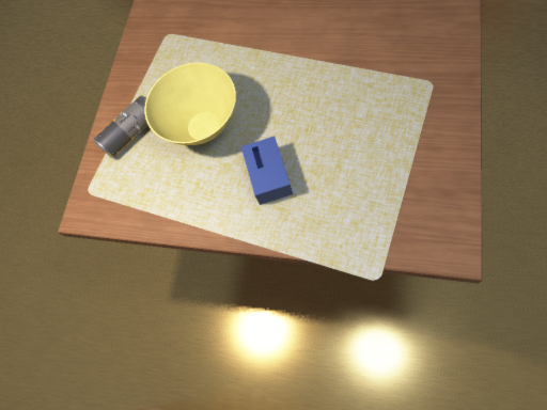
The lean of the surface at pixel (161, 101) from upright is 28 degrees.
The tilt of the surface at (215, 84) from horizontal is 60 degrees.
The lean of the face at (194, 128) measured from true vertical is 89 degrees.
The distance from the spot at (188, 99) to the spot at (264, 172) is 241mm.
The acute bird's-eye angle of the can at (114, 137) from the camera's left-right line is 46 degrees.
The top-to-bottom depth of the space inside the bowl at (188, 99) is 87mm.
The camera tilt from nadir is 23 degrees.
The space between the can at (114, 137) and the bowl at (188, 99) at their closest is 31mm.
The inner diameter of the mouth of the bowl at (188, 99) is 169mm.
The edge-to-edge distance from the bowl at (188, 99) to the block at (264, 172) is 45mm.
